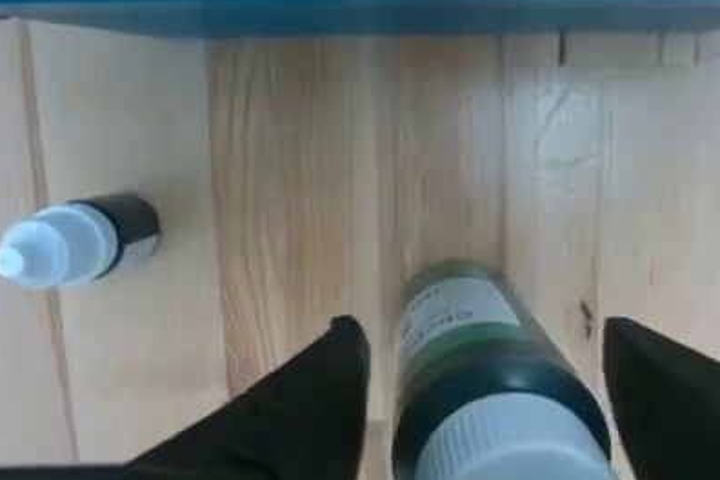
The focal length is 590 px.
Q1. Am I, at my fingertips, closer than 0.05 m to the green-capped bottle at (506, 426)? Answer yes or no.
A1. Yes.

